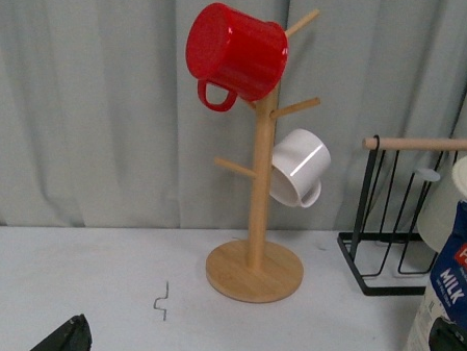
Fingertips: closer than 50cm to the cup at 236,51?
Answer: yes
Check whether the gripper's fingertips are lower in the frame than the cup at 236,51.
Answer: yes
